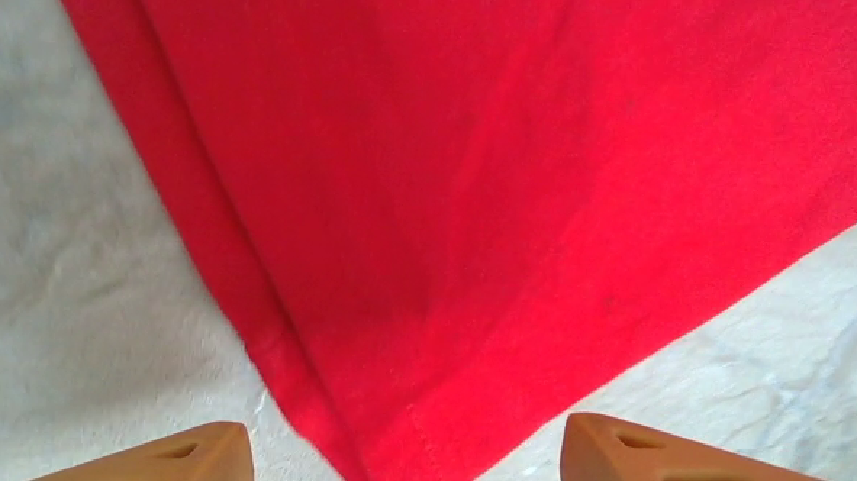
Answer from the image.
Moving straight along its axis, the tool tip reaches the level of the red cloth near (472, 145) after 4.0 cm.
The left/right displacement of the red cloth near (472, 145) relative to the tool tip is 1.4 cm to the right.
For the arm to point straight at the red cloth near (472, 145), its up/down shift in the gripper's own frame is 3.9 cm up.
